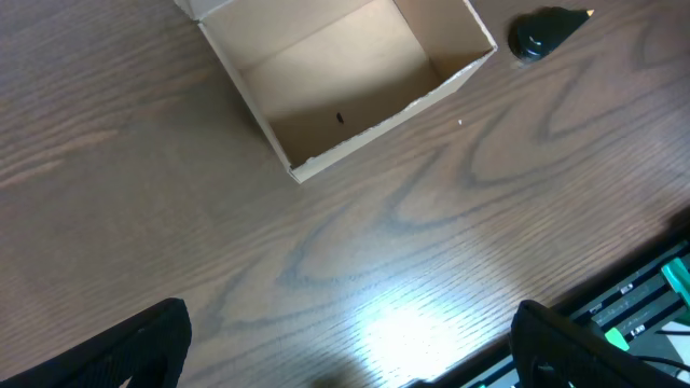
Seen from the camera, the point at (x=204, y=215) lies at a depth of 13.9 in.
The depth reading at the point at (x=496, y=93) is 14.7 in.
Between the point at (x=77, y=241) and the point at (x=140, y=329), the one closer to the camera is the point at (x=140, y=329).
